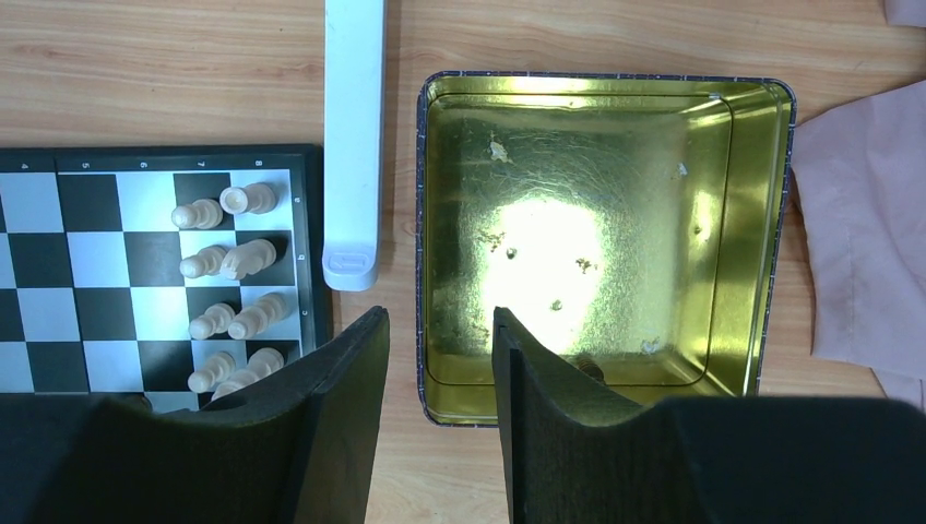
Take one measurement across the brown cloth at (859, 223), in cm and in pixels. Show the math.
Actual span ~ 14.7 cm
Edge pixels: (859, 100), (859, 364)
Apparent span = 364 - 100 = 264 px
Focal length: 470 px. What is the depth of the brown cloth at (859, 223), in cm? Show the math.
Depth = focal length * actual span / apparent span = 470 * 14.7 / 264 = 26.2 cm
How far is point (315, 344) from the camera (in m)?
0.268
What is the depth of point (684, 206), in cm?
26.5
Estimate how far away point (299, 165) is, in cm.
25.1
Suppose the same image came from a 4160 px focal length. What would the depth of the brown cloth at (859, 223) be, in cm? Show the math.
Depth = focal length * actual span / apparent span = 4160 * 14.7 / 264 = 231.6 cm
